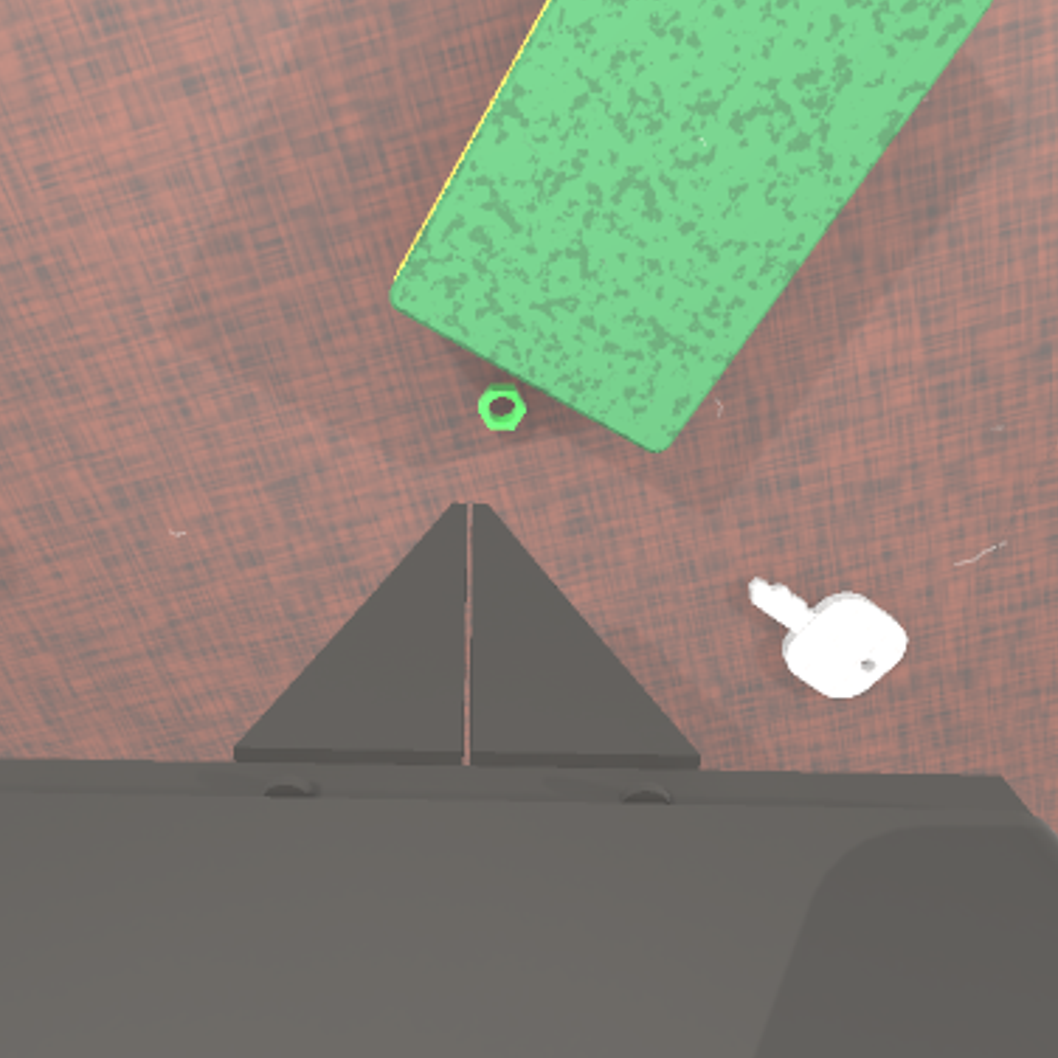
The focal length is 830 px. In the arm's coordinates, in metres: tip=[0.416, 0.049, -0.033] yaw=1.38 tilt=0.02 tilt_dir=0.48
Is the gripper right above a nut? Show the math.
Nut: at (502, 420)
Going straight down, the gripper lands at: (468, 440)
Offset right in the image: about 0.008 m
Offset up in the image: about 0.006 m
Image right, in the arm's axes = (cos(yaw), sin(yaw)) = (cos(1.38), sin(1.38)) = (0.190, 0.982)
Image up, in the arm's axes = (-sin(yaw), cos(yaw)) = (-0.982, 0.190)
Move = offset right * image right + offset up * image up = 0.008 * (0.190, 0.982) + 0.006 * (-0.982, 0.190) = (-0.004, 0.009) m
Target = tip + move = (0.416, 0.049) + (-0.004, 0.009) = (0.412, 0.058) m
Length of the move = sqrt((-0.004)^2 + 0.009^2) = 0.010 m
Lined up (within 0.02 m)? 0.010 < 0.02, so yes
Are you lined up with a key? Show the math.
Key: at (834, 637)
Going straight down, the gripper lands at: (468, 440)
Offset right in the image: about 0.096 m
Offset up in the image: about -0.054 m
Image right, in the arm's axes = (cos(yaw), sin(yaw)) = (cos(1.38), sin(1.38)) = (0.190, 0.982)
Image up, in the arm's axes = (-sin(yaw), cos(yaw)) = (-0.982, 0.190)
Move = offset right * image right + offset up * image up = 0.096 * (0.190, 0.982) + (-0.054) * (-0.982, 0.190) = (0.071, 0.084) m
Target = tip + move = (0.416, 0.049) + (0.071, 0.084) = (0.487, 0.133) m
Length of the move = sqrt(0.071^2 + 0.084^2) = 0.110 m
Lined up (within 0.02 m)? 0.110 >= 0.02, so no
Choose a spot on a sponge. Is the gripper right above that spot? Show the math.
Sponge: at (685, 113)
Going straight down, the gripper lands at: (468, 440)
Offset right in the image: about 0.038 m
Offset up in the image: about 0.073 m
Image right, in the arm's axes = (cos(yaw), sin(yaw)) = (cos(1.38), sin(1.38)) = (0.190, 0.982)
Image up, in the arm's axes = (-sin(yaw), cos(yaw)) = (-0.982, 0.190)
Move = offset right * image right + offset up * image up = 0.038 * (0.190, 0.982) + 0.073 * (-0.982, 0.190) = (-0.064, 0.051) m
Target = tip + move = (0.416, 0.049) + (-0.064, 0.051) = (0.352, 0.100) m
Length of the move = sqrt((-0.064)^2 + 0.051^2) = 0.082 m
Lined up (within 0.02 m)? 0.082 >= 0.02, so no
